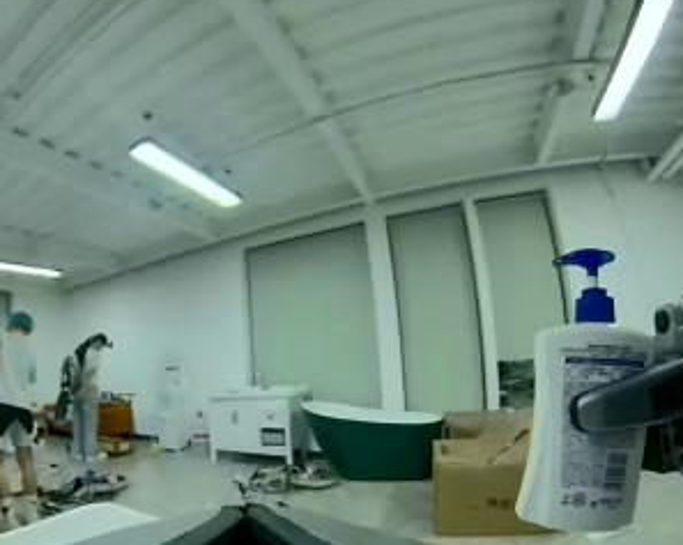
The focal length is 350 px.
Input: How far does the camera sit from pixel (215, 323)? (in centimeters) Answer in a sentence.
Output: Measured from the camera, pixel (215, 323) is 404.8 centimeters away.
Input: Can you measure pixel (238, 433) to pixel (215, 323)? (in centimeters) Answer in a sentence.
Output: The vector from pixel (238, 433) to pixel (215, 323) has a length of 145.8 centimeters.
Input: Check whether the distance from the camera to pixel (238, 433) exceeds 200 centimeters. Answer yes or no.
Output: yes
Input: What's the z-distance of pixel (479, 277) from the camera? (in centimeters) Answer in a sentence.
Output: The camera sees pixel (479, 277) at a depth of 351.2 centimeters.
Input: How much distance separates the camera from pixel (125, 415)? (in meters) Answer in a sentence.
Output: From where the picture was taken, pixel (125, 415) is about 3.816 meters away.
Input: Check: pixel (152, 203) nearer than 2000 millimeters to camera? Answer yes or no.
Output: no
